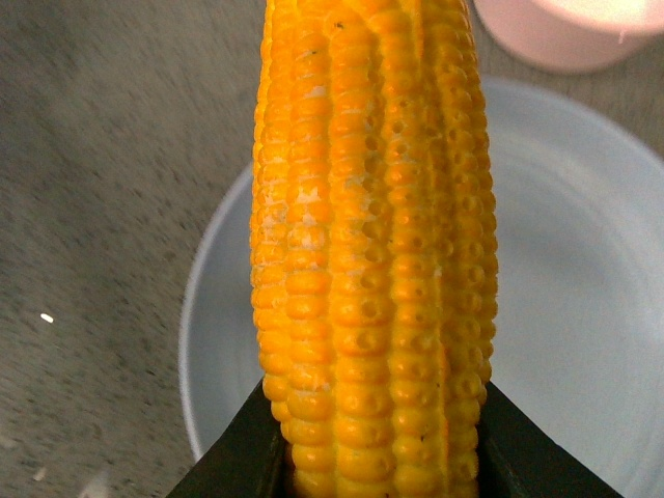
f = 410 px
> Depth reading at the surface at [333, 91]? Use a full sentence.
The distance between the camera and the surface at [333, 91] comes out to 0.068 m.
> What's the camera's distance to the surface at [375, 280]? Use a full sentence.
Looking through the camera, the surface at [375, 280] is about 0.064 m away.
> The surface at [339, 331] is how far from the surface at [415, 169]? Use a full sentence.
The distance of the surface at [415, 169] from the surface at [339, 331] is about 0.028 m.
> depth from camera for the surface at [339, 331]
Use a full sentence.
Judging by eye, the surface at [339, 331] is 0.064 m from the camera.
